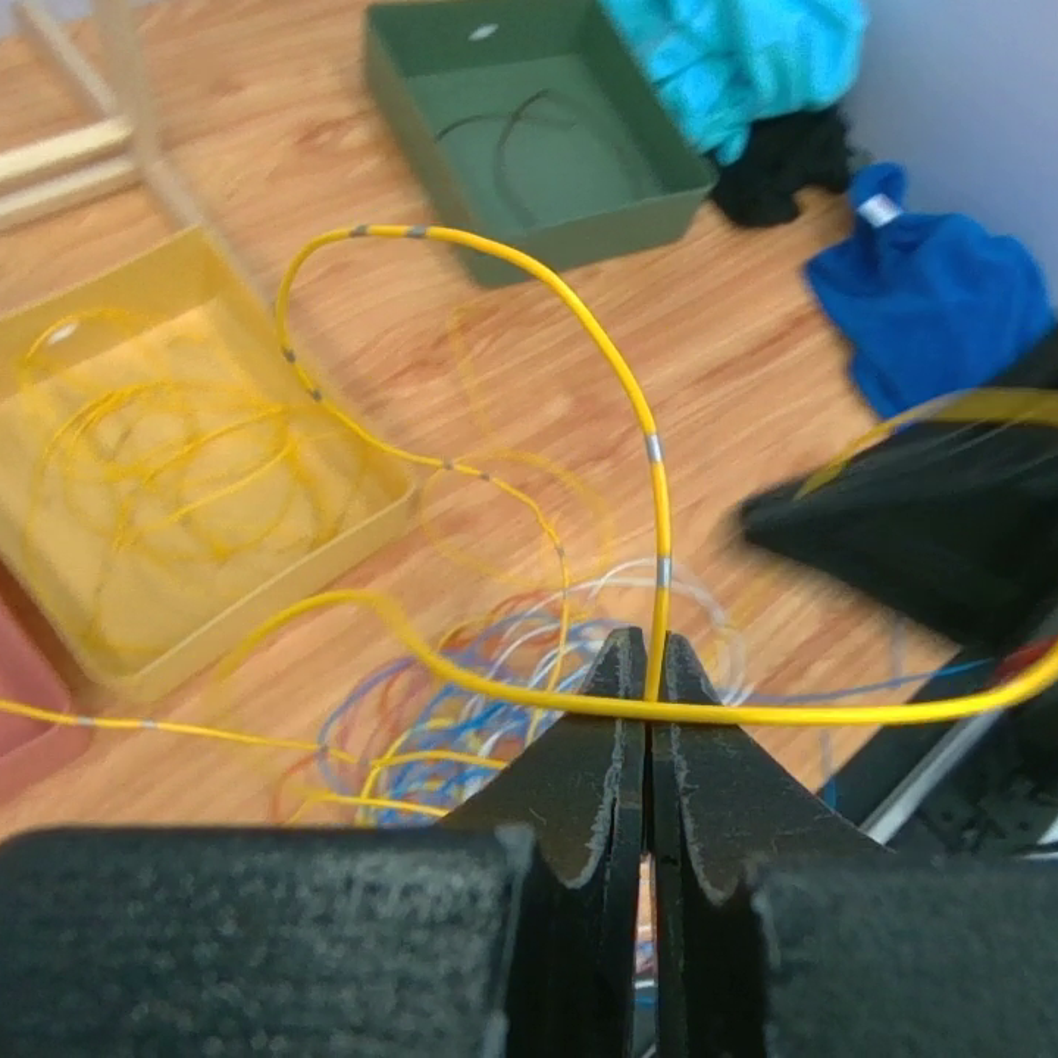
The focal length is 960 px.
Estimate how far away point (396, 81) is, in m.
0.632
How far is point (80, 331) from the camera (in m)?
0.523
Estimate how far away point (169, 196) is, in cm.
58.0
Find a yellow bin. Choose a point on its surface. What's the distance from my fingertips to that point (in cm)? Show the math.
Where the fingertips would meet: pixel (650, 660), depth ≈ 14.9 cm
Yellow bin: pixel (162, 479), depth ≈ 53.3 cm
Forward = object depth - fingertip depth = 53.3 - 14.9 = 38.4 cm
Right of the fingertips ≈ -27.6 cm
Down from the fingertips ≈ -5.2 cm
Distance = sqrt(forward^2 + right^2 + down^2) = sqrt(38.4^2 + (-27.6)^2 + (-5.2)^2) = 47.6 cm
